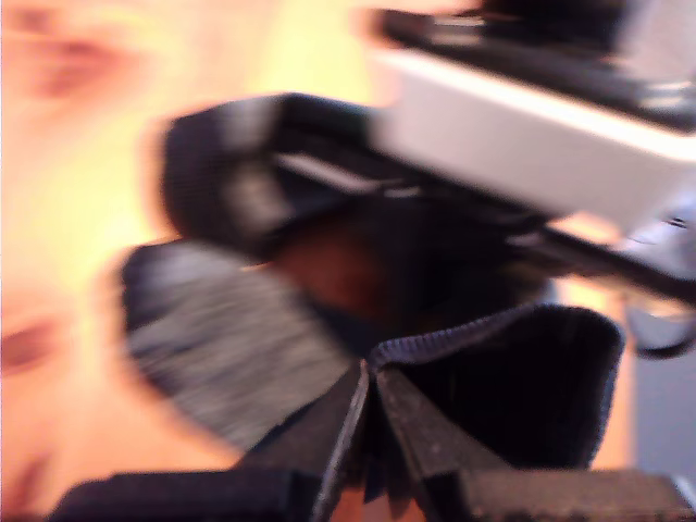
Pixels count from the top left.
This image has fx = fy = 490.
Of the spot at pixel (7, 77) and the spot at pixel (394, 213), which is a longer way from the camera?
The spot at pixel (7, 77), it's more distant.
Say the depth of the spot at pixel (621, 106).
About 3.9 inches.
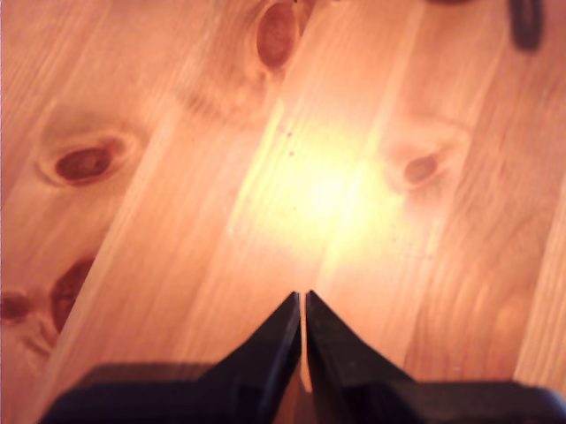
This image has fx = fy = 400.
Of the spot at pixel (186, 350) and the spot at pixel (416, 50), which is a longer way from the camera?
The spot at pixel (416, 50), it's more distant.
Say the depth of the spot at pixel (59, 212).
About 6.9 inches.
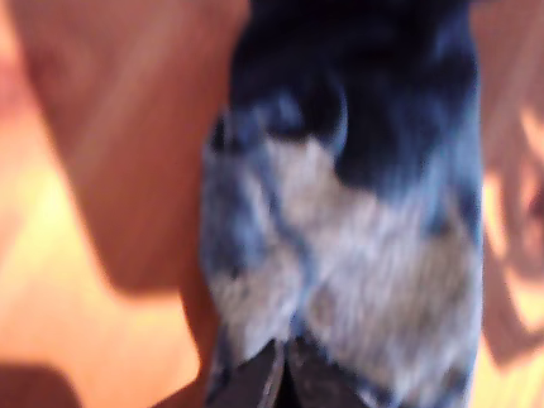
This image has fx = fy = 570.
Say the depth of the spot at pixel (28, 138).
About 5.2 inches.
